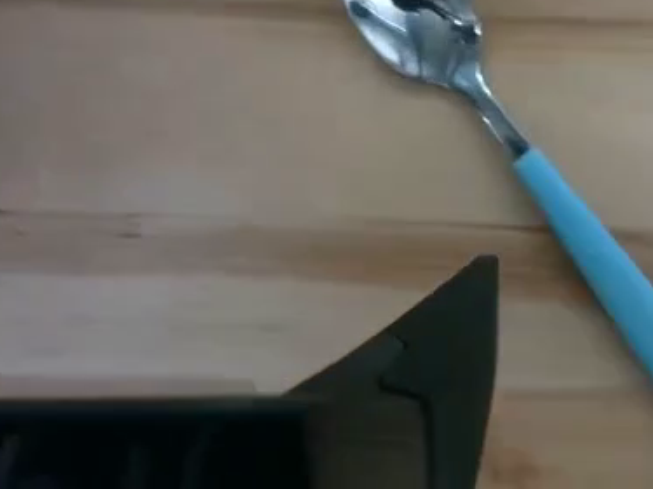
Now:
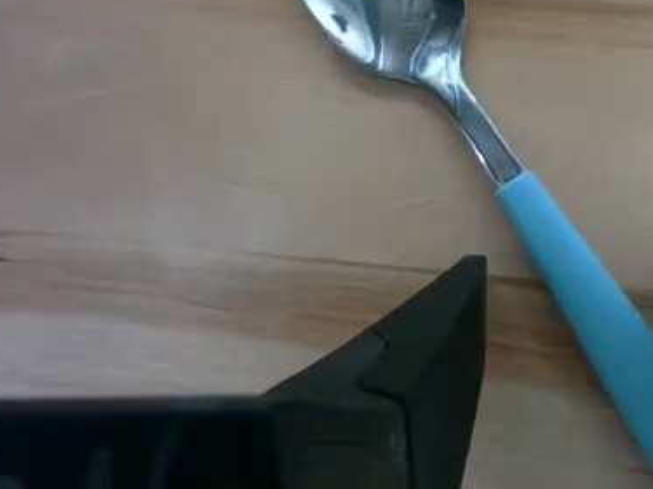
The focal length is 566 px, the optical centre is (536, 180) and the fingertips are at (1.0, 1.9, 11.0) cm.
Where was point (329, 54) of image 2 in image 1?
[376, 67]
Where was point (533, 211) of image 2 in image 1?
[539, 178]
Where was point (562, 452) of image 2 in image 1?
[569, 348]
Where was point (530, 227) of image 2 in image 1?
[538, 191]
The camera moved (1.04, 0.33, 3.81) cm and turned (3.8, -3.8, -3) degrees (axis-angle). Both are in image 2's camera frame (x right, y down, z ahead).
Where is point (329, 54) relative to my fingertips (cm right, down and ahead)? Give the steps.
Same point in image 1: (376, 67)
Lens distortion: small
Corrected for the turn = (376, 67) rotated by (-3.8, 3.8, 3) degrees = (422, 100)
Shift in x = 422 - 329 = 93 px
Pixels from centre = 422 - 536 = -114 px
Depth = (focal length · move right - pixels from centre · move ahead) / shift = (566 · 1.04 - (-114) · 3.81) / 93 = (588.64 - (-434.34)) / 93 = 1022.98 / 93 = 11.0 cm
Right of the camera = (x - centre x) · depth / focal length = (329 - 536) · 11.0 / 566 = -4.0 cm
Down from the camera = (y - centre y) · depth / focal length = (54 - 180) · 11.0 / 566 = -2.4 cm
From the fingertips = (right, down, depth) - fingertips = (-4.0, -2.4, 11.0) - (1.0, 1.9, 11.0) = (-5.0, -4.3, 0.0) cm
Would closing now pinch that exact spot? no
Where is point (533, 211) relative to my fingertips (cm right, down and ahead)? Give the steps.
Same point in image 1: (539, 178)
Lens distortion: small
Corrected for the turn = (539, 178) rotated by (-3.8, 3.8, 3) degrees = (576, 217)
Shift in x = 576 - 533 = 43 px
Pixels from centre = 576 - 536 = 40 px
Depth = (focal length · move right - pixels from centre · move ahead) / shift = (566 · 1.04 - 40 · 3.81) / 43 = (588.64 - 152.4) / 43 = 436.24 / 43 = 10.1 cm
Right of the camera = (x - centre x) · depth / focal length = (533 - 536) · 10.1 / 566 = -0.1 cm
Down from the camera = (y - centre y) · depth / focal length = (211 - 180) · 10.1 / 566 = 0.6 cm
From the fingertips = (right, down, depth) - fingertips = (-0.1, 0.6, 10.1) - (1.0, 1.9, 11.0) = (-1.1, -1.3, -0.9) cm
Would closing now pinch that exact spot? maybe
